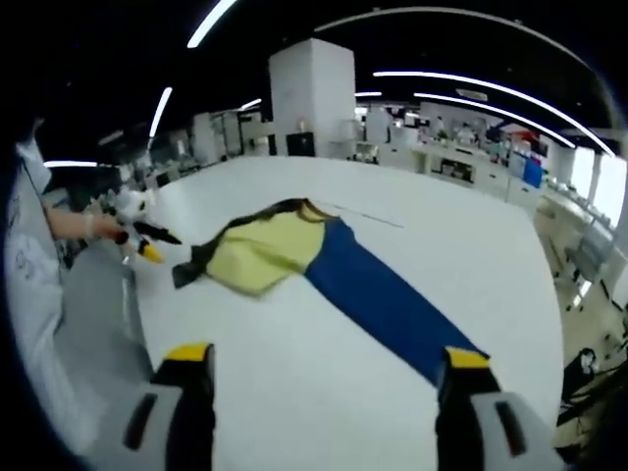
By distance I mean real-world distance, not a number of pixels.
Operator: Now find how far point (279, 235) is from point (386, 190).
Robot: approx 45.3cm
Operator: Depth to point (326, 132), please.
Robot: The depth is 268.3cm.
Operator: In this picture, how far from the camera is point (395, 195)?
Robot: Around 67.0cm.
